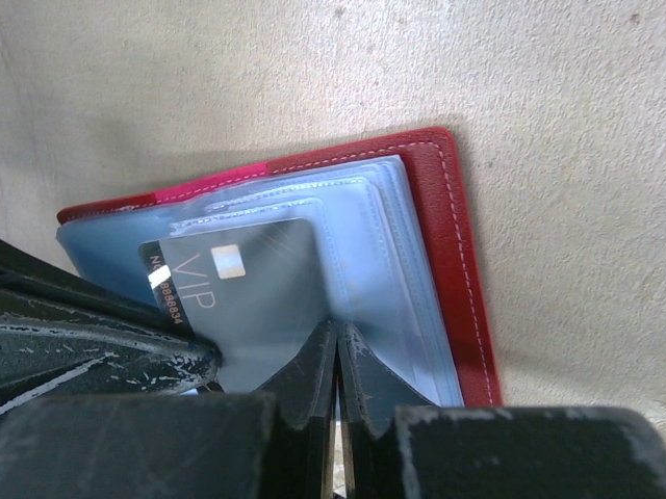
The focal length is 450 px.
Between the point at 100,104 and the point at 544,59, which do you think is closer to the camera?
the point at 544,59

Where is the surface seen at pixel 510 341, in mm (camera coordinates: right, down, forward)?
(54, 28, 135)

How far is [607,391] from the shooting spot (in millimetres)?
127

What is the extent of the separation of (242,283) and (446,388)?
0.244 ft

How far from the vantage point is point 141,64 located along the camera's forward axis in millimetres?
160

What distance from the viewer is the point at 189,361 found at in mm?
149

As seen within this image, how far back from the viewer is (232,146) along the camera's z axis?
155mm

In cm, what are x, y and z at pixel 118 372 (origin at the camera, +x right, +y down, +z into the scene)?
(-6.6, 3.8, 14.0)

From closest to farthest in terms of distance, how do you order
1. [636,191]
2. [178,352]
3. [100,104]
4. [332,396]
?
[332,396] < [636,191] < [178,352] < [100,104]

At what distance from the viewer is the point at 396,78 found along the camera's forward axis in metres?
0.119

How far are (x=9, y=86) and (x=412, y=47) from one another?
0.186 meters

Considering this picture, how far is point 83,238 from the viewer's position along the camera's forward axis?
0.553 ft

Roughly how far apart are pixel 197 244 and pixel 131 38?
0.076 meters

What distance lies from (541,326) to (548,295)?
1.1 cm

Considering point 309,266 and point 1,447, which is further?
point 309,266

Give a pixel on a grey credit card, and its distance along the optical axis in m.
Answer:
(250, 286), 0.150 m

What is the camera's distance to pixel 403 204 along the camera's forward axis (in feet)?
0.405

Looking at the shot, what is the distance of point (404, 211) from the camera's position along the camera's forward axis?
0.124 metres
